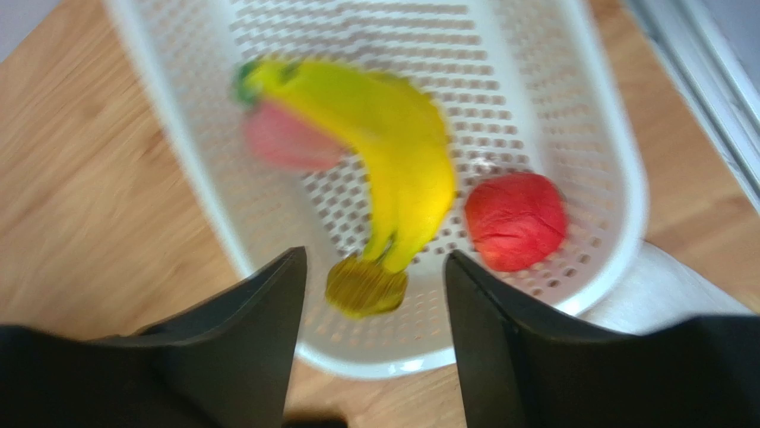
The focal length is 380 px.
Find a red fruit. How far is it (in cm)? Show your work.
Position in the image: (513, 207)
Opposite edges: (469, 233), (563, 210)
Size in pixels = sqrt((563 - 469)^2 + (233 - 210)^2) = 97 px
True size ≈ 5.9 cm
Distance = focal length * true size / size in pixels = 380 * 5.9 / 97 = 23.1 cm
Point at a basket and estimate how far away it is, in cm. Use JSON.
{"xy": [505, 57], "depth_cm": 27.4}
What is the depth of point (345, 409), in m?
0.352
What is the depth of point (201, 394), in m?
0.063
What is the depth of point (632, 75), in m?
0.271
